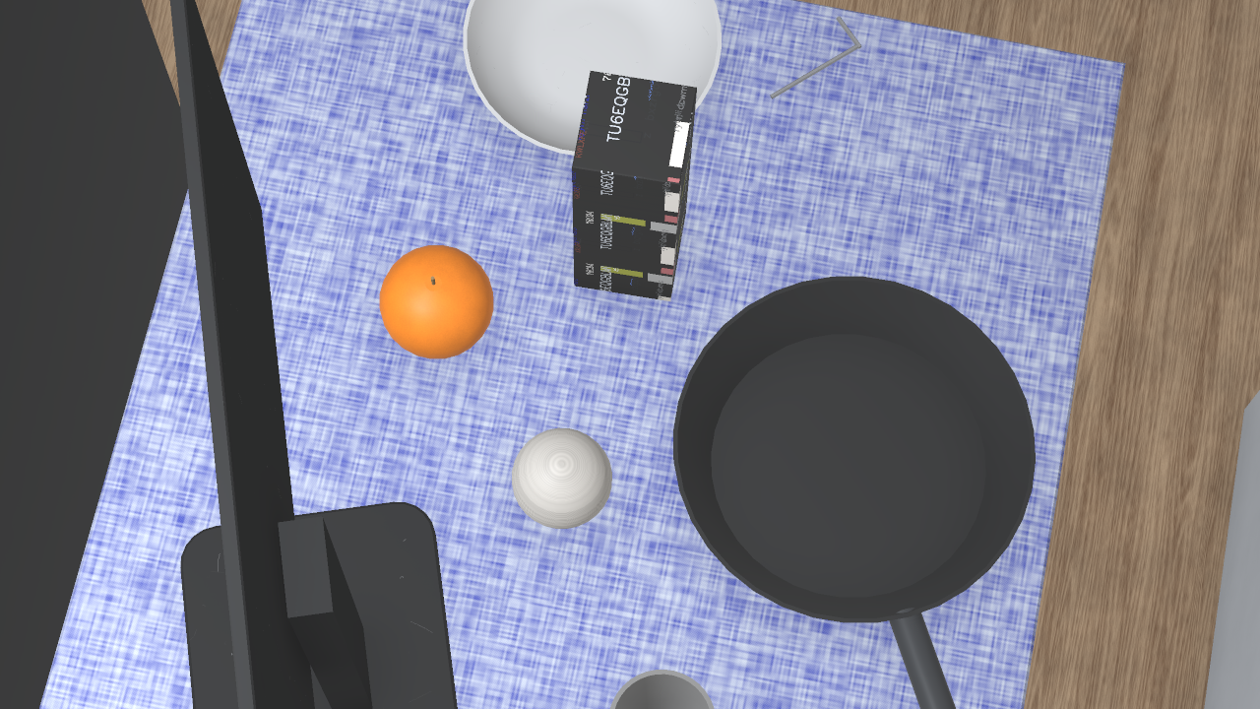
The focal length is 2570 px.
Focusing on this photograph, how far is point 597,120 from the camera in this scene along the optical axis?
5.235ft

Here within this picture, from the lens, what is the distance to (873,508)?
5.670 feet

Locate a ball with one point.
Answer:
(561, 478)

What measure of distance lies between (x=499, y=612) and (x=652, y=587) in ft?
0.337

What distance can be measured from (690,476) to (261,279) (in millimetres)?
324

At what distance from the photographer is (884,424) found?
5.734 ft

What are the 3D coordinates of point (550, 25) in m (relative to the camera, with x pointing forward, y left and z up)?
(1.843, 0.057, 0.236)

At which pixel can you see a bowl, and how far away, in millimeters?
(573,39), 1839 millimeters

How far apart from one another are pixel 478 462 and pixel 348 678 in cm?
21.5

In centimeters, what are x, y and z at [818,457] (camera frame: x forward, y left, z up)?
(173.9, -12.7, -7.0)

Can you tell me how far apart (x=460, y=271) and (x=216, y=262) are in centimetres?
43.2

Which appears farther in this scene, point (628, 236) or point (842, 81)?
point (842, 81)

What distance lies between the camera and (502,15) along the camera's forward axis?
183.3cm

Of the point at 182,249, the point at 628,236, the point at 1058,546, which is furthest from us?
the point at 1058,546

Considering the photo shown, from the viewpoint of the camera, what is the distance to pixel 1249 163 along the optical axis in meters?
2.561

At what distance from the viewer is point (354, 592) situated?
1698mm

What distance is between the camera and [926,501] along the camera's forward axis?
1730 millimetres

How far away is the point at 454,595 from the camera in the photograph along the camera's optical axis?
5.606 feet

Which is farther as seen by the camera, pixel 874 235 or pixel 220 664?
pixel 874 235
